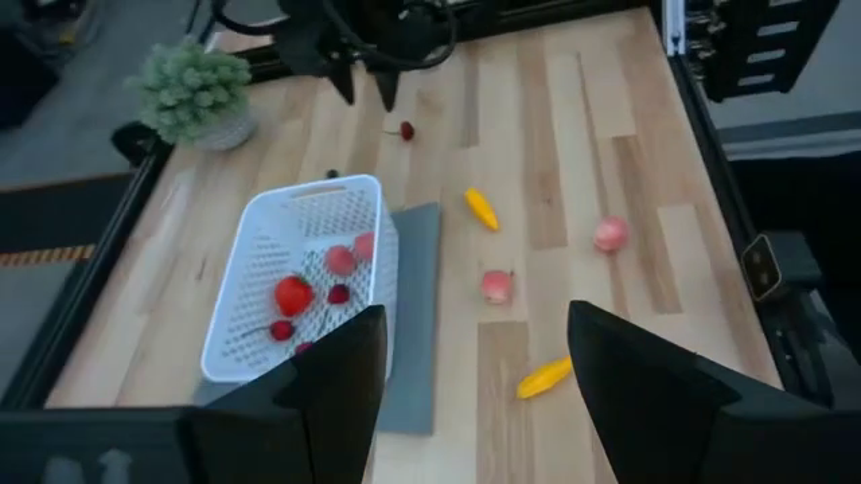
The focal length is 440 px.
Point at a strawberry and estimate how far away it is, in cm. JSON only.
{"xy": [293, 293], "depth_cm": 43.8}
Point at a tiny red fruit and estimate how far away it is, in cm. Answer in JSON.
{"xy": [339, 293], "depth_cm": 43.7}
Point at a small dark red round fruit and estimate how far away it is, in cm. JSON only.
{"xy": [283, 330], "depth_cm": 43.3}
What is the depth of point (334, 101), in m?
0.647
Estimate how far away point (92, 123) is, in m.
2.620
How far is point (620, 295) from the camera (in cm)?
39.0
